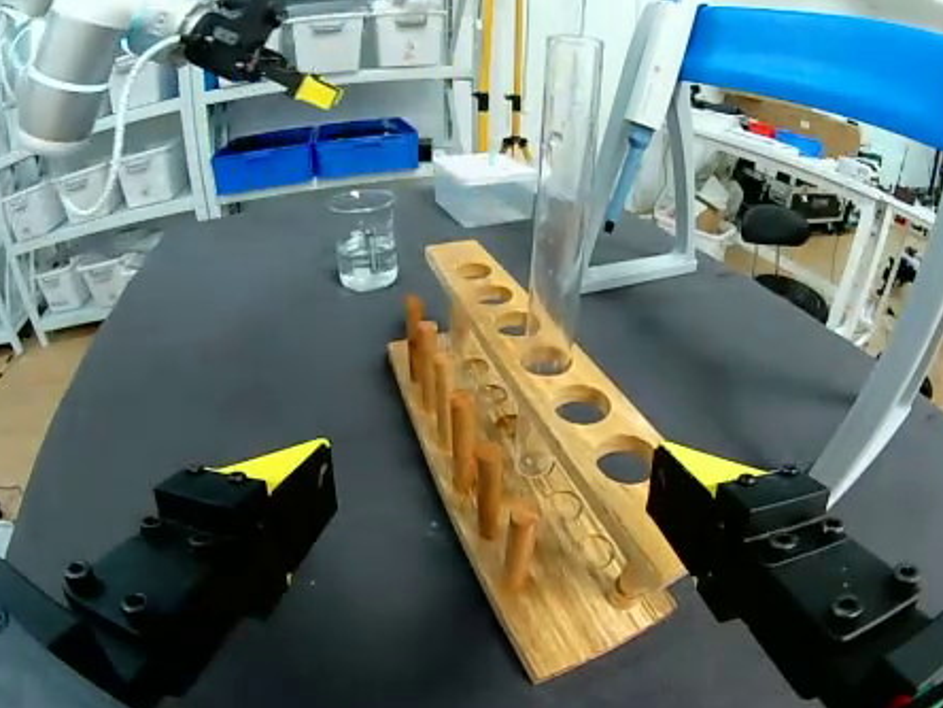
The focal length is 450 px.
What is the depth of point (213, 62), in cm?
36.7
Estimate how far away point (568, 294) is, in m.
0.171
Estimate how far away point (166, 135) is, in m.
1.665
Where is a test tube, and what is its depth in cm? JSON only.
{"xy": [574, 58], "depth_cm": 12.7}
